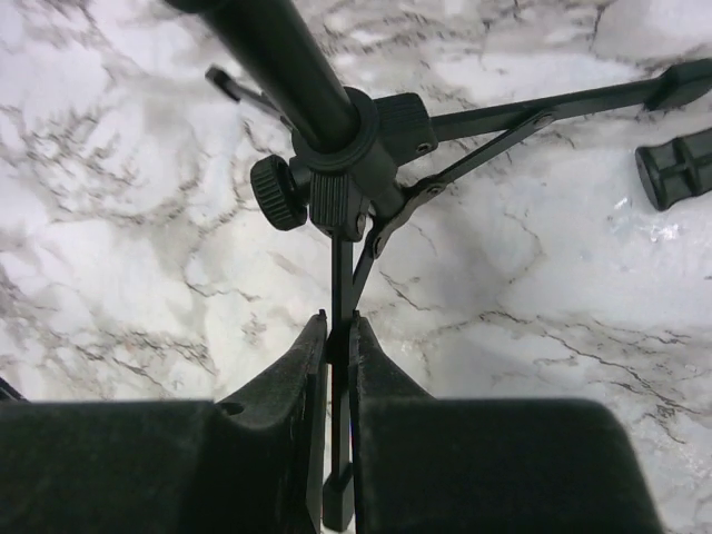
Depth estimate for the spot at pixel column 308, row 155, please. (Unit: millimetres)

107 millimetres

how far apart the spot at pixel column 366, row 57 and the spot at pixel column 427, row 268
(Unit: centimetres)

10.3 centimetres

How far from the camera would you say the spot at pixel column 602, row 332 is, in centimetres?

16.2 centimetres

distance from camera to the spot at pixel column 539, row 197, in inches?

6.7 inches

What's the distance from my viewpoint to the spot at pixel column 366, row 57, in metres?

0.203 metres

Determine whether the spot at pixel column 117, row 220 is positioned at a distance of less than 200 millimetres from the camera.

nope

